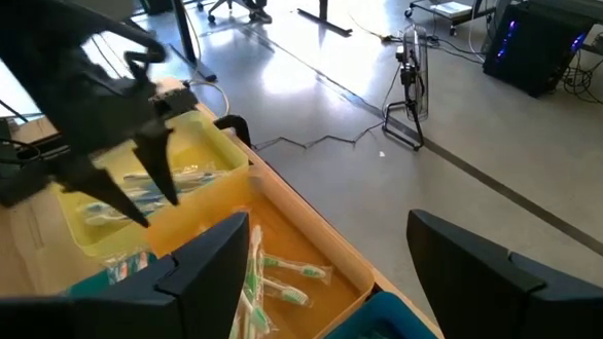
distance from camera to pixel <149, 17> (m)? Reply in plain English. Maybe 3.24 m.
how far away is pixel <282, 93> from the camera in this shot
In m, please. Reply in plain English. The camera is 2.34 m from pixel <282, 93>.
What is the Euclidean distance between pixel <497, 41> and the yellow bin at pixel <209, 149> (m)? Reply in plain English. Somewhere around 2.57 m.
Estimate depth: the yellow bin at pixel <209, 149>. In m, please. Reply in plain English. It's about 0.62 m away.
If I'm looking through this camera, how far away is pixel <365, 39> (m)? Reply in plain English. 2.96 m from the camera.
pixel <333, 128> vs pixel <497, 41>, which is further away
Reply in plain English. Pixel <497, 41>, it's more distant.
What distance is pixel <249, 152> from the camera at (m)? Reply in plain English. It's 0.59 m away.
